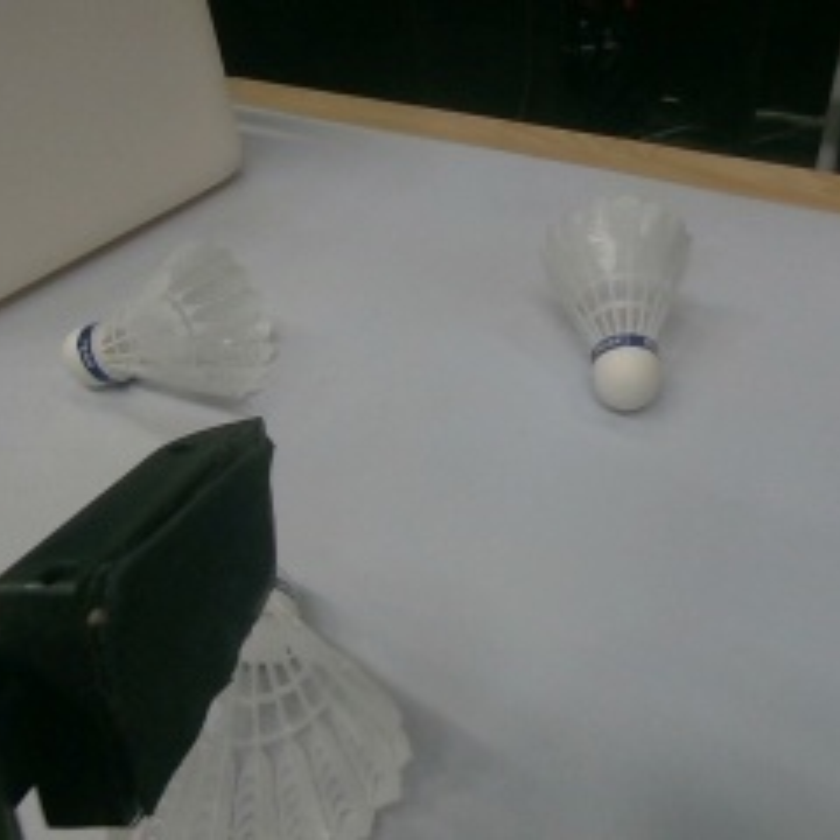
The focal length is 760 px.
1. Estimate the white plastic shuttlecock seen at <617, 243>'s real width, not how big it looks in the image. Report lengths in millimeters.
45 millimeters
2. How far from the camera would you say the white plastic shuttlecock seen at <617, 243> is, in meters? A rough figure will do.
0.30 meters
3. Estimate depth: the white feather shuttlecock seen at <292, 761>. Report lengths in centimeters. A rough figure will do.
19 centimeters
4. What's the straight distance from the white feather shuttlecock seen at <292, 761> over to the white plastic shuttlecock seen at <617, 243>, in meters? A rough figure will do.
0.22 meters
